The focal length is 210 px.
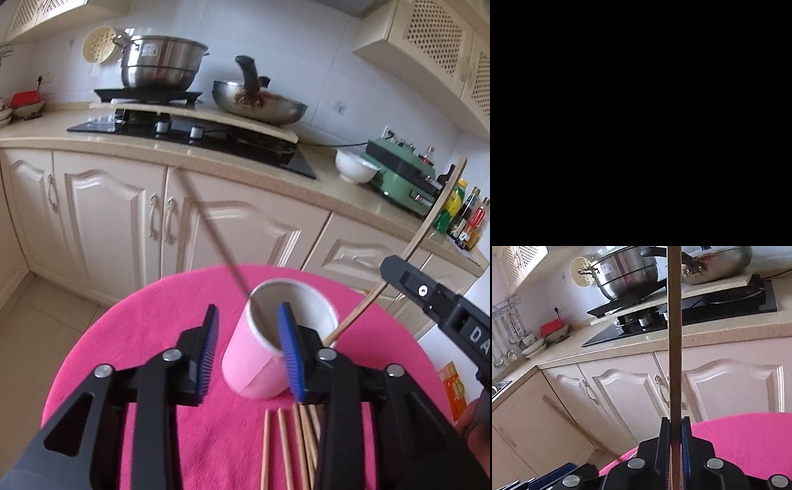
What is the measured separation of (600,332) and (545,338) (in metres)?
0.789

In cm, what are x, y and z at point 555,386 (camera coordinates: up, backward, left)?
(-10.5, -113.2, 50.6)

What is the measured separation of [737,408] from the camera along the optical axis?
572mm

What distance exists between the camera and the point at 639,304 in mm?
740

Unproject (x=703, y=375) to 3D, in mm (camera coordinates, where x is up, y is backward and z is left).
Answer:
(-22, -574, -173)

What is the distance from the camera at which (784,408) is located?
18.89 inches

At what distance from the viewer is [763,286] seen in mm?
634

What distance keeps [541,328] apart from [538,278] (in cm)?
40.6

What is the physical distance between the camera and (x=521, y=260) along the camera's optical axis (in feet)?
3.654

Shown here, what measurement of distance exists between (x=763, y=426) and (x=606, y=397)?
720mm

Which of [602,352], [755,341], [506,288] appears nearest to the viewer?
[755,341]

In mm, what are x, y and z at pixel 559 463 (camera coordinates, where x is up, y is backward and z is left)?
(-584, -1140, 540)

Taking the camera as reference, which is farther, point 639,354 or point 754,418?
point 639,354

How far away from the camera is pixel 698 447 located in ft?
0.288

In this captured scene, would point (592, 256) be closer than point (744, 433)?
No

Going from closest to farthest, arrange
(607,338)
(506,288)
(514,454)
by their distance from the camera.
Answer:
1. (607,338)
2. (514,454)
3. (506,288)

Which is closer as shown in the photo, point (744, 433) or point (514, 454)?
point (744, 433)

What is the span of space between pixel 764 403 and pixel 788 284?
466 millimetres

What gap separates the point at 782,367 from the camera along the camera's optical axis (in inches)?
16.67

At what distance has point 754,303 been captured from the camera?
517 mm

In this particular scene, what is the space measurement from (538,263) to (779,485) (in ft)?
4.591

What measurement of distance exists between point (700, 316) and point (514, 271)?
142.5 cm

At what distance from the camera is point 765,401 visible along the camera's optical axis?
50.5 centimetres
